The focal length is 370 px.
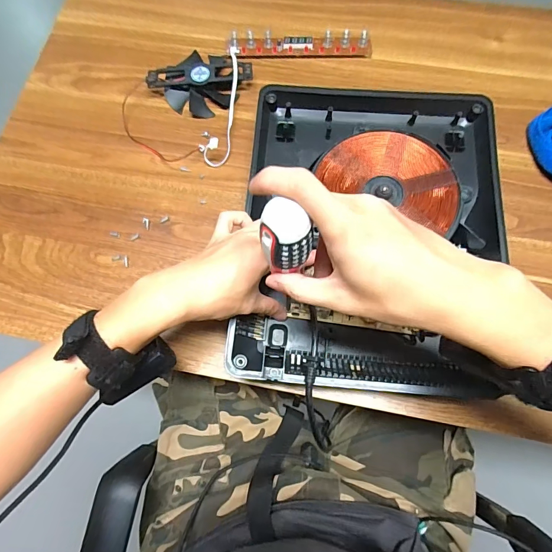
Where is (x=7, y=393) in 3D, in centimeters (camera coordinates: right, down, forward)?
(-19.1, 8.4, 26.6)

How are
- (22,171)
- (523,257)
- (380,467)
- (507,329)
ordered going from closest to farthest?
(507,329) → (523,257) → (22,171) → (380,467)

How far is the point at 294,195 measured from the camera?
0.216 metres

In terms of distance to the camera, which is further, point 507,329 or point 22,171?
point 22,171

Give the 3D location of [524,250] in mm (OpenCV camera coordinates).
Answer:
(295, -30, 444)

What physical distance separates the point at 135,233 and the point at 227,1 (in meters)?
0.408

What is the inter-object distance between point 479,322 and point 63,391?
28.7 centimetres

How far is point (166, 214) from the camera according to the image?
0.463 m

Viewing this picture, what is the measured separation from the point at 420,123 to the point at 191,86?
1.003ft

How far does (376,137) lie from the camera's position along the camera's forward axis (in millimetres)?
420

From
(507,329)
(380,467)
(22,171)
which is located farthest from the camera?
(380,467)

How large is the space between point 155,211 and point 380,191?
270 mm

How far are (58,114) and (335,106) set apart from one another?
37.6cm

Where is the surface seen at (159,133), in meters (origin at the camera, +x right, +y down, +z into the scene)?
(-0.159, -0.195, 0.510)

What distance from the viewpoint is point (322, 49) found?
537 millimetres

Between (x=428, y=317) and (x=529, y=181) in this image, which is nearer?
(x=428, y=317)

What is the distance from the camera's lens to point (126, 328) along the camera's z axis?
0.959 ft

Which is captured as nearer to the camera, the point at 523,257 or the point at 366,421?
the point at 523,257

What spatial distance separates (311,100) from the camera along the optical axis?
0.466m

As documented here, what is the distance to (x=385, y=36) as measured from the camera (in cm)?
55.4

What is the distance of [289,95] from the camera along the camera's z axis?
0.462 m

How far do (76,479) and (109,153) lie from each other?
0.463 meters

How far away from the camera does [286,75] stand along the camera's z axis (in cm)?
52.8
